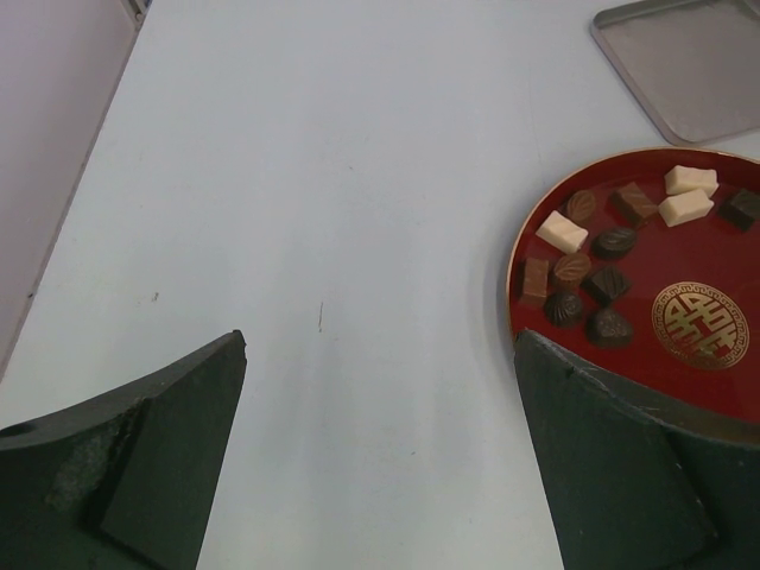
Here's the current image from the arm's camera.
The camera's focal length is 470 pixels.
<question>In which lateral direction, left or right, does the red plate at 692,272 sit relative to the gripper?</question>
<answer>right</answer>
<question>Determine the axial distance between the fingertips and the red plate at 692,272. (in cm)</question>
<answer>16.1</answer>
